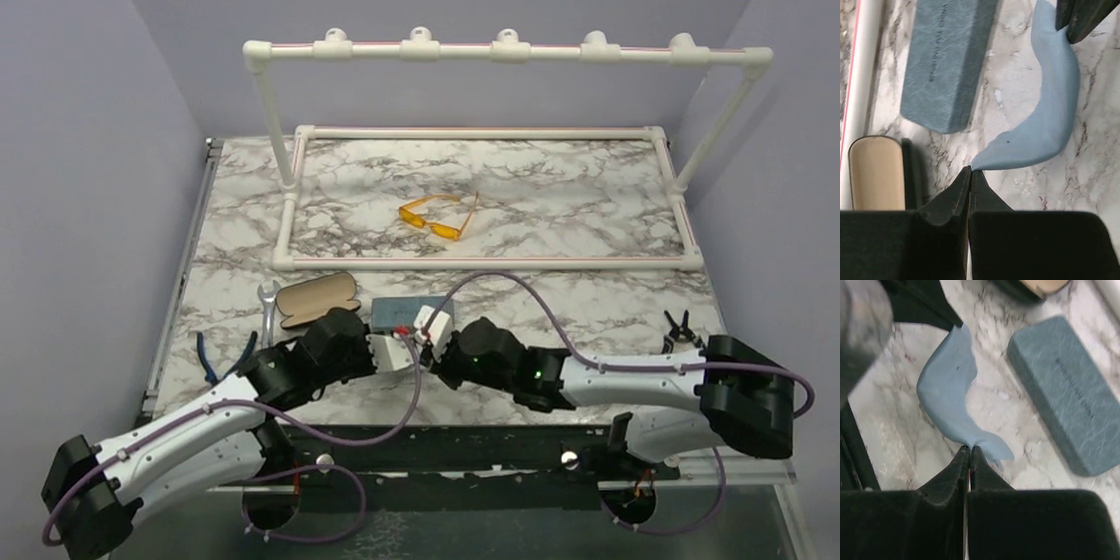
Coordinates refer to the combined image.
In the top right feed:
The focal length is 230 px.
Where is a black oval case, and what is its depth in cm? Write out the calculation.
Position in the image: (876, 172)
Edge pixels: (849, 174), (924, 171)
Apparent span = √((924 - 849)² + (174 - 171)²) = 75 px
Physical span ≈ 8.5 cm
Depth = focal length · physical span / apparent span = 230 · 8.5 / 75 = 26.1 cm
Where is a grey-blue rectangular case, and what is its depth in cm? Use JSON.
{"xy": [946, 58], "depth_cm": 20.3}
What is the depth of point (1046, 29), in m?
0.10
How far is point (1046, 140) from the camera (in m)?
0.13
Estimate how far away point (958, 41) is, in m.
0.20
